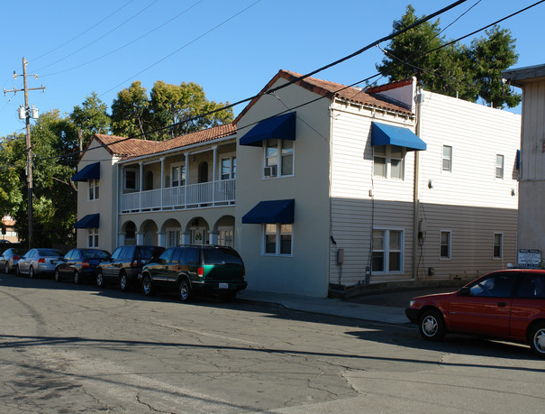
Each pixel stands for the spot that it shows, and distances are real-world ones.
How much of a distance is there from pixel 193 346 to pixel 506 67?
37.1 m

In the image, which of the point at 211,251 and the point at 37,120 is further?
the point at 37,120

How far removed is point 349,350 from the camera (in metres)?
10.4

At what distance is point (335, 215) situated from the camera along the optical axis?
19608 mm

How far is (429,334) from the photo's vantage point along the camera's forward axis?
11858 millimetres

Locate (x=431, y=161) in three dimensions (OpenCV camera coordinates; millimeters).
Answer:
(6122, -1764, 22642)

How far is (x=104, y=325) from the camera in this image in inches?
500

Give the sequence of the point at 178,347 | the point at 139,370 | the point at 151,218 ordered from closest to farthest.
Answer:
the point at 139,370 → the point at 178,347 → the point at 151,218

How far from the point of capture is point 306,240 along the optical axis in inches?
797

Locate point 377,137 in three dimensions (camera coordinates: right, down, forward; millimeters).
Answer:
(3657, -2407, 20455)

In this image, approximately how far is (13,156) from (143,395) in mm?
40071

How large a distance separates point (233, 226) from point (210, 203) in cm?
209

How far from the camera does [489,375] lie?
8.53 metres

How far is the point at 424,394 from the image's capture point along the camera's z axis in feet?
23.7

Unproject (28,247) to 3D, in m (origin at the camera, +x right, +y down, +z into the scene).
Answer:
(-16.67, 2.77, 40.06)

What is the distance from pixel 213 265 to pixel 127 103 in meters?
36.6

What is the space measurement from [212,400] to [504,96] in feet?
127

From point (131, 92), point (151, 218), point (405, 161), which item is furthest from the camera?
point (131, 92)

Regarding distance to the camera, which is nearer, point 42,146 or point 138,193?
point 138,193

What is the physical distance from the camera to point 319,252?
19.8m

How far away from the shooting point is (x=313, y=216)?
20056mm

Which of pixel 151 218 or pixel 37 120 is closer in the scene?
pixel 151 218

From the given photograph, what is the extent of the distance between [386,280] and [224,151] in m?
10.4
